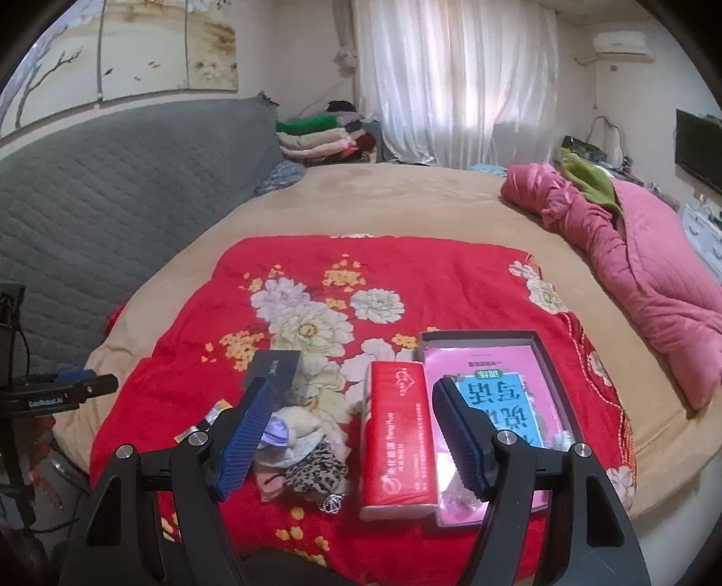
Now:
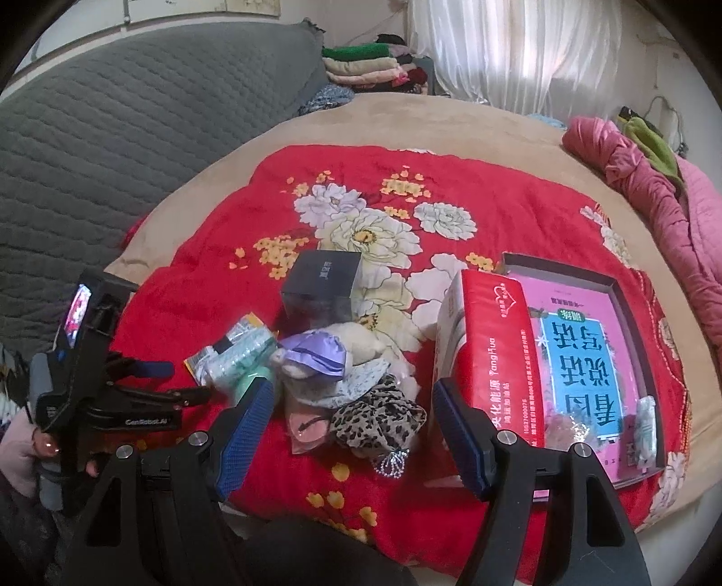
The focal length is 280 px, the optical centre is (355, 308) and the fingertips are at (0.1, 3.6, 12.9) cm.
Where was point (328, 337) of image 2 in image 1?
[276, 420]
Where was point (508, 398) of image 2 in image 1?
[402, 454]
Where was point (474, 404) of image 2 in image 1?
[374, 461]
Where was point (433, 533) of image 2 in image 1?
[375, 555]
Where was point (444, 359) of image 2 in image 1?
[363, 428]
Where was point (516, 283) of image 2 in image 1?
[417, 365]
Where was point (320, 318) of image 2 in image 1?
[273, 403]
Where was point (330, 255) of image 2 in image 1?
[278, 354]
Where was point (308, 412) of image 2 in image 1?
[269, 471]
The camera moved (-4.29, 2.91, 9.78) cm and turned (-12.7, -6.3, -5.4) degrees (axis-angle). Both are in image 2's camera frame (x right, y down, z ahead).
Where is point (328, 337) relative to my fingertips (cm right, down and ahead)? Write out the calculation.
Same point in image 1: (276, 420)
Lens distortion: too large to triangulate
Depth by eye ≈ 21.6 cm
Right of the camera = (x − centre x) × depth ÷ focal length = (328 − 355) × 21.6 ÷ 280 = -2.1 cm
Down from the camera = (y − centre y) × depth ÷ focal length = (337 − 308) × 21.6 ÷ 280 = 2.2 cm
Offset = (right, down, depth) − fingertips = (-2.1, 2.2, 21.6) − (0.1, 3.6, 12.9) = (-2.2, -1.4, 8.7) cm
If I closed now, would that point be between the fingertips? no
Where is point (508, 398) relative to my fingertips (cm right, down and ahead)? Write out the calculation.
Same point in image 1: (402, 454)
Lens distortion: too large to triangulate
Depth by eye ≈ 16.3 cm
Right of the camera ≈ 10.5 cm
Down from the camera ≈ 6.2 cm
Offset = (right, down, depth) − fingertips = (10.5, 6.2, 16.3) − (0.1, 3.6, 12.9) = (10.4, 2.6, 3.4) cm
If I closed now, would that point be between the fingertips? no
